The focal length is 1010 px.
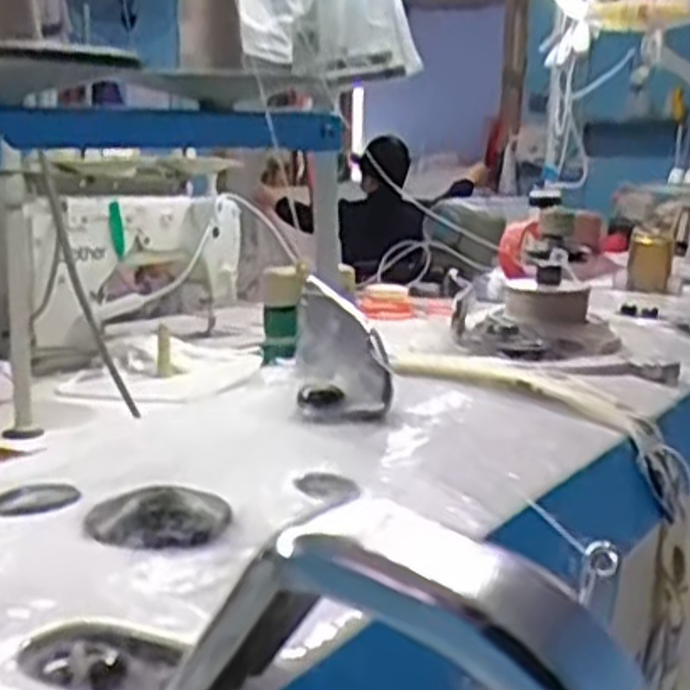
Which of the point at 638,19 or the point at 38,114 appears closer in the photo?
the point at 38,114

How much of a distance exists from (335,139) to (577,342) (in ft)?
1.51

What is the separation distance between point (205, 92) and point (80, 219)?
28.69 inches

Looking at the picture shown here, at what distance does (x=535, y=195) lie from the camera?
6.878 feet

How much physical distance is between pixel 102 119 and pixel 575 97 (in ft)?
5.42

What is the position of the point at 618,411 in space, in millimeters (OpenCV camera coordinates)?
(50, 12, 179)

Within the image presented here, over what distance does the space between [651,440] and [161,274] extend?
1.30 metres

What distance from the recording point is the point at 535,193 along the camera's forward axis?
6.877 feet

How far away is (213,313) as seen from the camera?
1636mm

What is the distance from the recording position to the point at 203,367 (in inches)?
52.29

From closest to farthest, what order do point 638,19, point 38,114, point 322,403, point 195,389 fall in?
1. point 322,403
2. point 38,114
3. point 195,389
4. point 638,19

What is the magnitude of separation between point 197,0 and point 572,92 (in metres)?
1.60

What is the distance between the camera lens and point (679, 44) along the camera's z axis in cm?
187.9

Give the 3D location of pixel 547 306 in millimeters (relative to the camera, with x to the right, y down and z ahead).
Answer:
(46, -9, 224)

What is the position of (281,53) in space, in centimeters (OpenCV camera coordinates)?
(-3.9, -18.7, 67.2)

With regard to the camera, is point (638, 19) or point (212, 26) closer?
point (212, 26)

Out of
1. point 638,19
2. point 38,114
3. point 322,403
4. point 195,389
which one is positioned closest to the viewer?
point 322,403

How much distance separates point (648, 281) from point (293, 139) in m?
0.33

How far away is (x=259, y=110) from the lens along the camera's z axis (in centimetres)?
60.5

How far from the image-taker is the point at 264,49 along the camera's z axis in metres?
0.67

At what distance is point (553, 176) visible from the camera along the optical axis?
83.09 inches

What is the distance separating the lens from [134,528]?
0.11m

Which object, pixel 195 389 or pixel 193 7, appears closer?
pixel 193 7
